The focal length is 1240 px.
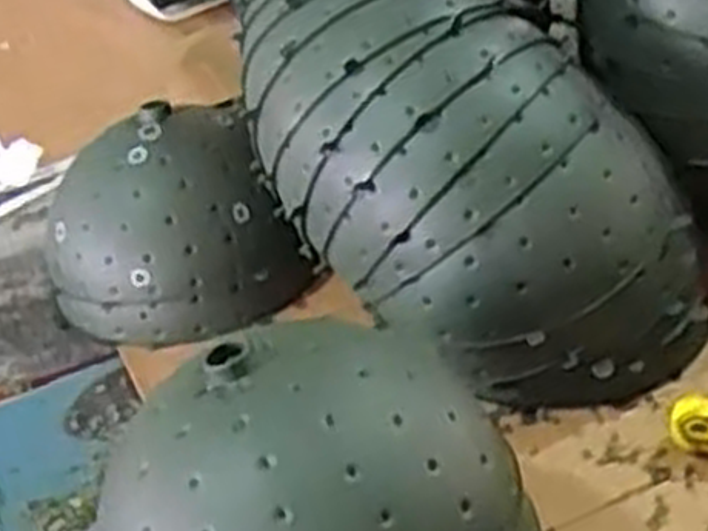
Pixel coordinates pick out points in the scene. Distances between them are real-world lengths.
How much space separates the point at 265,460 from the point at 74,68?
36.03 inches

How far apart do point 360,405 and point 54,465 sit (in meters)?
0.33

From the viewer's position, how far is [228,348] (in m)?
0.58

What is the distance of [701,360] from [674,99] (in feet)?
0.55

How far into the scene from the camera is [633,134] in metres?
0.77

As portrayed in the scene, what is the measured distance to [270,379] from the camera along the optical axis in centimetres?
57.0

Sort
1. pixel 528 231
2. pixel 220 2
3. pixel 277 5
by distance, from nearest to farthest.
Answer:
pixel 528 231, pixel 277 5, pixel 220 2

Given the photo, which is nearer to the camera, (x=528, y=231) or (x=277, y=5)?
(x=528, y=231)

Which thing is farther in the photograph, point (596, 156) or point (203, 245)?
point (203, 245)

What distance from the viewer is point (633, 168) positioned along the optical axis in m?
0.75

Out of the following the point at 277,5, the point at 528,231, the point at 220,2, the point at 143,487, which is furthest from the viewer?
the point at 220,2

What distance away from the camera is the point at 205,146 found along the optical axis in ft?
3.00

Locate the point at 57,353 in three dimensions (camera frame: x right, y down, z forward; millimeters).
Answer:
(-219, 65, 916)

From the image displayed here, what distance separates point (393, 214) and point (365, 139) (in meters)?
0.05

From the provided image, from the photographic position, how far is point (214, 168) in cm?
89.7

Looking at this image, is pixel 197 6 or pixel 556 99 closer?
pixel 556 99

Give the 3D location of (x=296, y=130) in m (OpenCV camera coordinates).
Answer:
(-0.036, -0.085, 0.778)

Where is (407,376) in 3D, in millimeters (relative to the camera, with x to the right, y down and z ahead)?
(24, 51, 582)

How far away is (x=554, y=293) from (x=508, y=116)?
10.6cm

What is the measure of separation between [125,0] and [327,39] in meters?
0.75

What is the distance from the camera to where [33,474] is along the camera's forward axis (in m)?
0.81

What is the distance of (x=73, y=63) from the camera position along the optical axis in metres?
1.37

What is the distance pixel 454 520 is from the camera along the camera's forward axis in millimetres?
550
